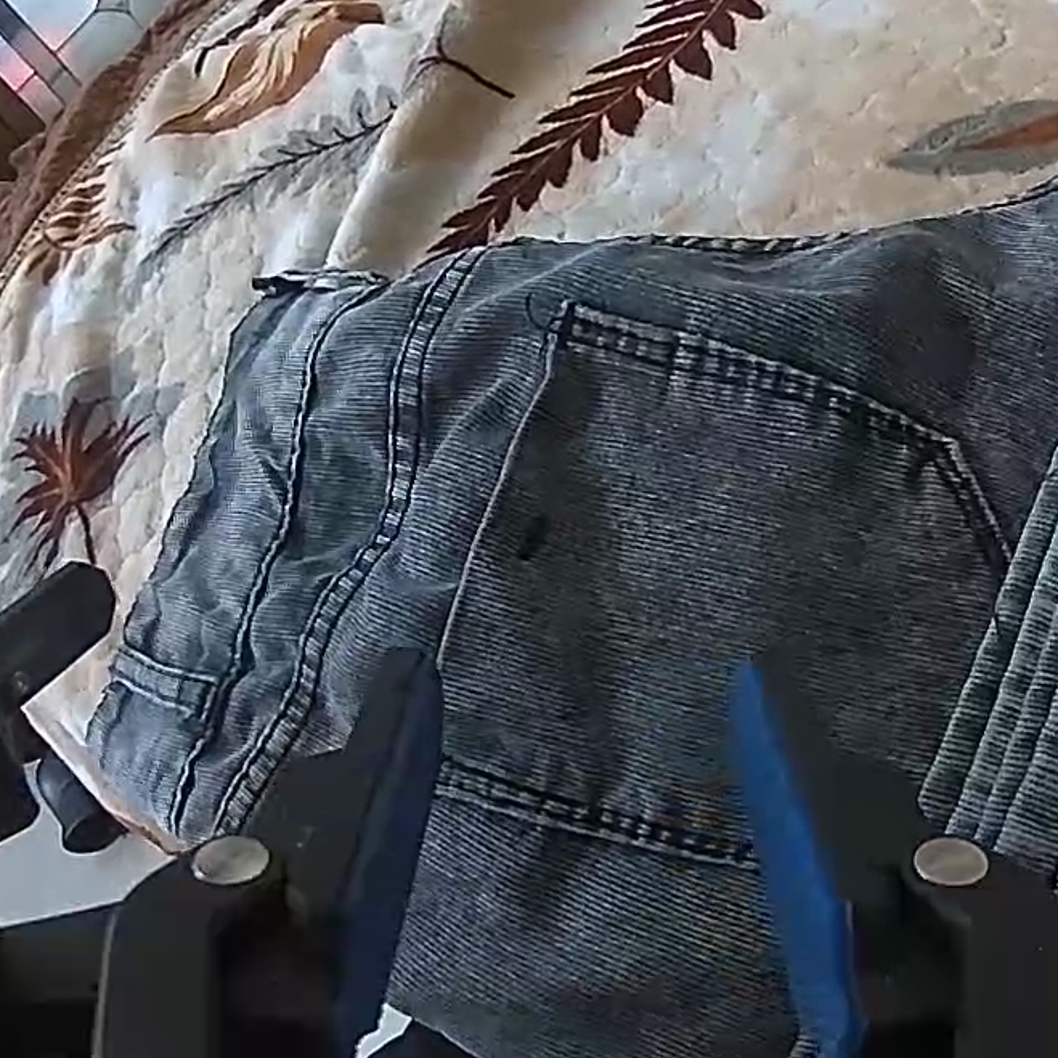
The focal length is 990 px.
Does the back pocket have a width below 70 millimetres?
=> no
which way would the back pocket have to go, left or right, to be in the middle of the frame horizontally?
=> left
